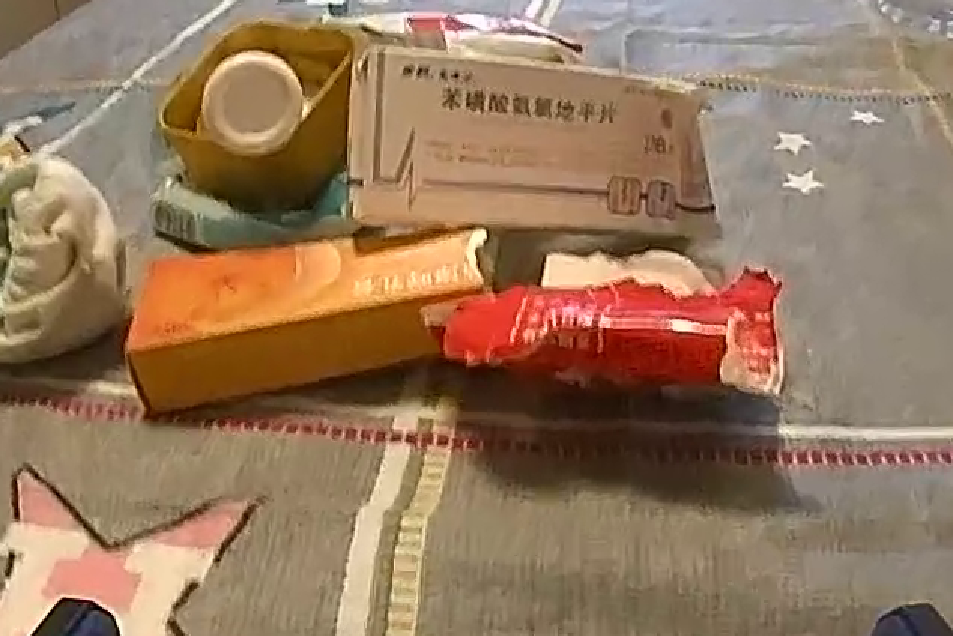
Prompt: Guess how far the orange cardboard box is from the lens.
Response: Approximately 24.1 cm.

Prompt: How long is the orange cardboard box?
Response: Approximately 10.3 cm.

